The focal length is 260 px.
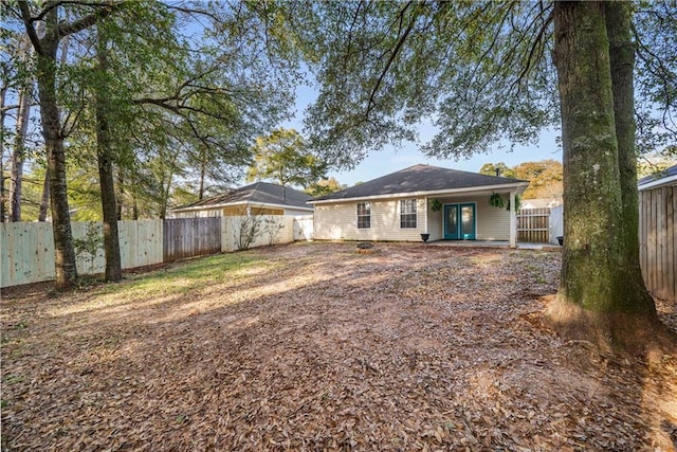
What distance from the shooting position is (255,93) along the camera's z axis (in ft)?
24.0

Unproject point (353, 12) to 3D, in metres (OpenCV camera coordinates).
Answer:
(0.27, -3.77, 4.65)

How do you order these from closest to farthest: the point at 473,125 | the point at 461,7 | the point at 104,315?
the point at 104,315 → the point at 461,7 → the point at 473,125

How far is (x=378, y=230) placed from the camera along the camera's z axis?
45.1 feet

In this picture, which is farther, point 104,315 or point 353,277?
point 353,277

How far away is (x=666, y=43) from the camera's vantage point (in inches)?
189

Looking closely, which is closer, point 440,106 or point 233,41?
point 233,41

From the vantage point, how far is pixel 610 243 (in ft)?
8.30

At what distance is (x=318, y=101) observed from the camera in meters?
5.96

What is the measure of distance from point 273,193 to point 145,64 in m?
14.7

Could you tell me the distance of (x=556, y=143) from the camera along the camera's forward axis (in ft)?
21.4

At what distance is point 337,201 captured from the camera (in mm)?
14766

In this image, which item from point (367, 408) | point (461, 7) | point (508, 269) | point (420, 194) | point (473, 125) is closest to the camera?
point (367, 408)

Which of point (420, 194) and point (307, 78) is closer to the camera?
point (307, 78)

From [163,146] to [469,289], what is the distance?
8.16 meters

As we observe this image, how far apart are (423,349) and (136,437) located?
7.81 feet

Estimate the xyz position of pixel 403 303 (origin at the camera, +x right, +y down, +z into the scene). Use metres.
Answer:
(0.99, 1.18, 4.03)

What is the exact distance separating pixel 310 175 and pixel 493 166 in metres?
23.5

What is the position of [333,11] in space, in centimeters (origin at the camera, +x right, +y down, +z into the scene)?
(-8, -374, 460)

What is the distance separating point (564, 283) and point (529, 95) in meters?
5.93

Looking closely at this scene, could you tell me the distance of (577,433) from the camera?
63.5 inches

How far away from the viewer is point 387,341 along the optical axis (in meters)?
2.85

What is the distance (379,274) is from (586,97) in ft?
14.2
